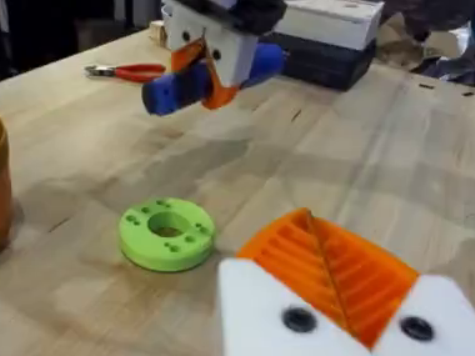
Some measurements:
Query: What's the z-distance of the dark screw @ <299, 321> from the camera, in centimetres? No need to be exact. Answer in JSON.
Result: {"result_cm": 11}
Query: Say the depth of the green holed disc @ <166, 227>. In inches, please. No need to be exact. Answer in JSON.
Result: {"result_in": 17}
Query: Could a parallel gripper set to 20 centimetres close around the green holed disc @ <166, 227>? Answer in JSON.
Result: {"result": true}
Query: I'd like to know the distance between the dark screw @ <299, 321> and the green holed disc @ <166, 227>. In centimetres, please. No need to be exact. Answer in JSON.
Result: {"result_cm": 33}
